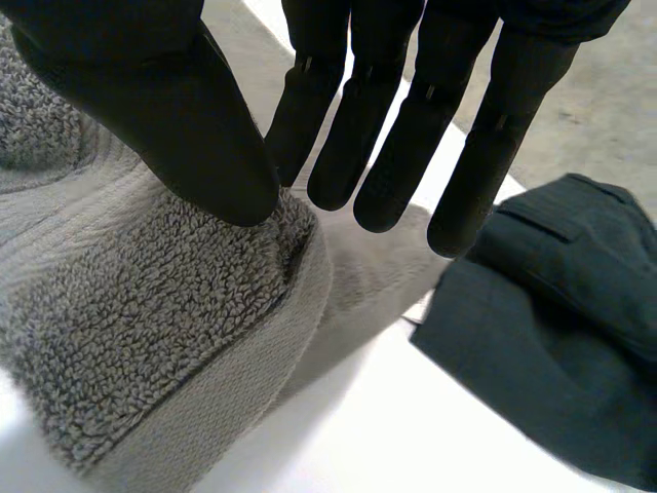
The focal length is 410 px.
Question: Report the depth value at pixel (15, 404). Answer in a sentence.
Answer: The camera is 12.3 centimeters from pixel (15, 404).

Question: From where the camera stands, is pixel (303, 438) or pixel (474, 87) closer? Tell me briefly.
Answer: Pixel (303, 438), I think.

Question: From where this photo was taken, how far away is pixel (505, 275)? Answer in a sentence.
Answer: Its depth is about 27.2 centimeters.

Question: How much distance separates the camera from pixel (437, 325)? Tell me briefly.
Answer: 23.3 centimeters from the camera.

